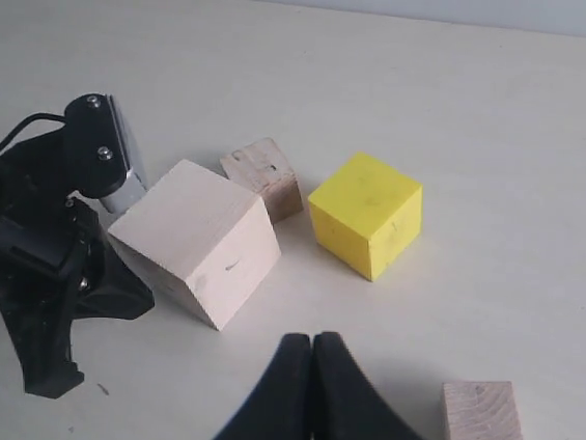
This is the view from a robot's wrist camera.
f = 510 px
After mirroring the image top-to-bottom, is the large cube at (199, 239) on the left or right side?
left
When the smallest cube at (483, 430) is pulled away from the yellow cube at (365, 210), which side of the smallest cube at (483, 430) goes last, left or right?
left
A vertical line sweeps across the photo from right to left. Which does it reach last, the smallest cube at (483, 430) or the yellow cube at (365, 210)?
the yellow cube
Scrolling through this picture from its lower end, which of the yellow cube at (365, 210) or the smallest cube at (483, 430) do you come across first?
the smallest cube
